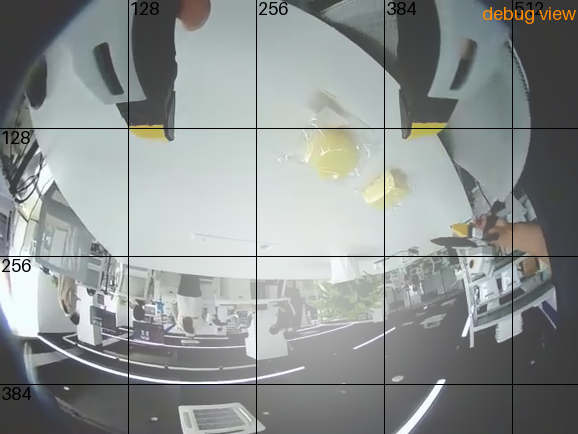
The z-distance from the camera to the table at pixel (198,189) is 13.4 inches.
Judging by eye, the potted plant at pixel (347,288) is 31.4 inches from the camera.
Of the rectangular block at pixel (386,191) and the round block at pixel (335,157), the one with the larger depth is the rectangular block.
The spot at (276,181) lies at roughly 13.9 inches from the camera.
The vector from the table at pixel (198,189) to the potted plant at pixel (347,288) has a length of 29.1 inches.
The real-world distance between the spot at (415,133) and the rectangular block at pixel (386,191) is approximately 11.4 inches.
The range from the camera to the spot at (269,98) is 7.9 inches.
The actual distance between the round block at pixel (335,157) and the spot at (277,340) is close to 224.7 inches.
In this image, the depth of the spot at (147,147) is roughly 8.9 inches.
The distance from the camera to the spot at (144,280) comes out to 66.9 inches.
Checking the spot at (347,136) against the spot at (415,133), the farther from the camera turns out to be the spot at (347,136).
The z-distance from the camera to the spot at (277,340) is 185.4 inches.
